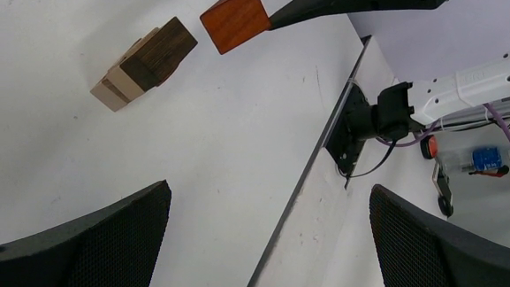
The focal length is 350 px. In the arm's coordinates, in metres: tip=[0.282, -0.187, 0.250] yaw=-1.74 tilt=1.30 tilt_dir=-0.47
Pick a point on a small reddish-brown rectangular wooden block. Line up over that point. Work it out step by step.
Small reddish-brown rectangular wooden block: at (239, 17)
Going straight down, the gripper lands at: (80, 219)
Gap right in the image: about 0.018 m
Gap up in the image: about 0.123 m
Image right, in the arm's axes = (cos(yaw), sin(yaw)) = (cos(-1.74), sin(-1.74)) = (-0.168, -0.986)
Image up, in the arm's axes = (-sin(yaw), cos(yaw)) = (0.986, -0.168)
Move = gap right * image right + gap up * image up = 0.018 * (-0.168, -0.986) + 0.123 * (0.986, -0.168) = (0.118, -0.038) m
Goal = tip + move = (0.282, -0.187) + (0.118, -0.038) = (0.400, -0.225) m
Length of the move = sqrt(0.118^2 + (-0.038)^2) = 0.124 m
Lined up before the move (within 0.02 m)? 0.124 >= 0.02, so no
